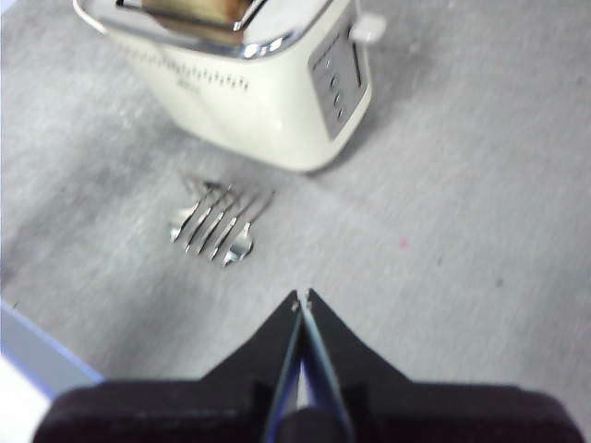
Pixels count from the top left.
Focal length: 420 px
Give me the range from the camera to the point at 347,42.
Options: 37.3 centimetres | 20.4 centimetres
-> 37.3 centimetres
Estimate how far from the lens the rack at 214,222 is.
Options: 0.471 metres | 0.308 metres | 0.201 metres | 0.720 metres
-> 0.471 metres
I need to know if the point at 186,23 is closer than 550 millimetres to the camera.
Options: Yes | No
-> Yes
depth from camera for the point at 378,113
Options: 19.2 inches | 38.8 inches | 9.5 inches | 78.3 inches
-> 19.2 inches
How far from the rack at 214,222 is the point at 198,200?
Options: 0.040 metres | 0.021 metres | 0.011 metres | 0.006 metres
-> 0.040 metres
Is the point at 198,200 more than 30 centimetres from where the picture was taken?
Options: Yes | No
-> Yes
